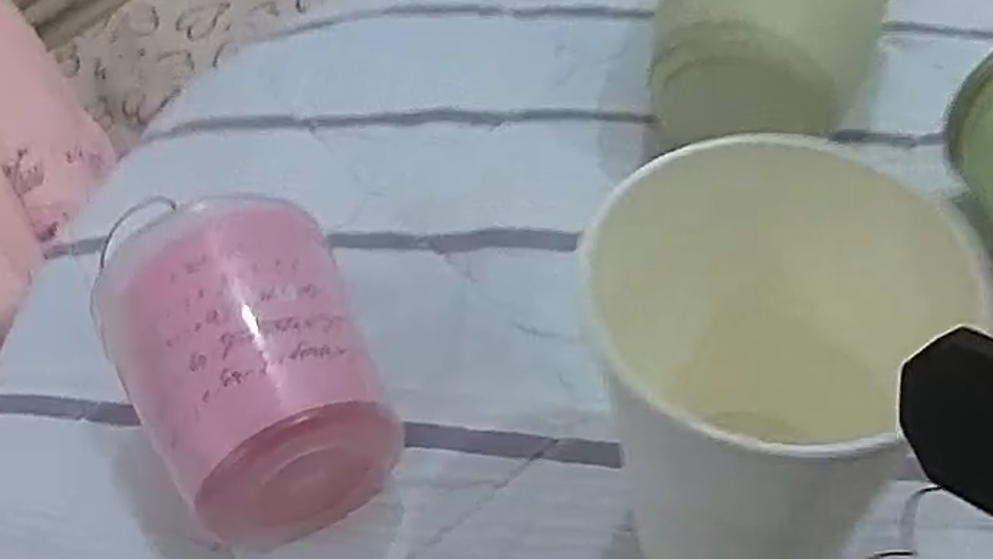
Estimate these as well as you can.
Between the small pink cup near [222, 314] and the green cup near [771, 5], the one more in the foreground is the small pink cup.
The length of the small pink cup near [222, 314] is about 9 cm.
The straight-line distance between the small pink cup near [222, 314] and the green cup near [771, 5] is 17 cm.
